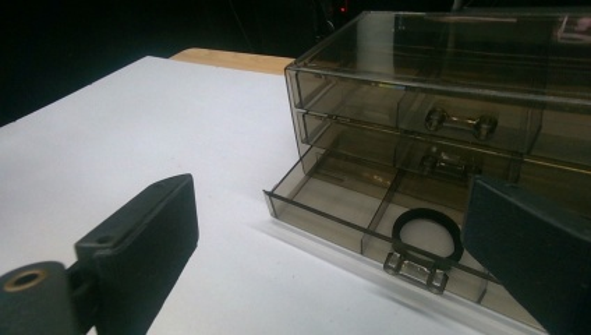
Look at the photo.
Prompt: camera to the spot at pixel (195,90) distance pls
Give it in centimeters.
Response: The depth is 45.3 centimeters.

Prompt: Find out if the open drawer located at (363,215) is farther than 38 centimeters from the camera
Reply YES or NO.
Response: NO.

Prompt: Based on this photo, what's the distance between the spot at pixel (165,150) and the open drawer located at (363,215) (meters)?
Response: That's roughly 0.235 meters.

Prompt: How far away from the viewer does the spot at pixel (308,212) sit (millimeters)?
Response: Maybe 204 millimeters.

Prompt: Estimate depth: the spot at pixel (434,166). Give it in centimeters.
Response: 19.0 centimeters, roughly.

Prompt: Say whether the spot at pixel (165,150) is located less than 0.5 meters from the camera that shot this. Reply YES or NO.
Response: YES.

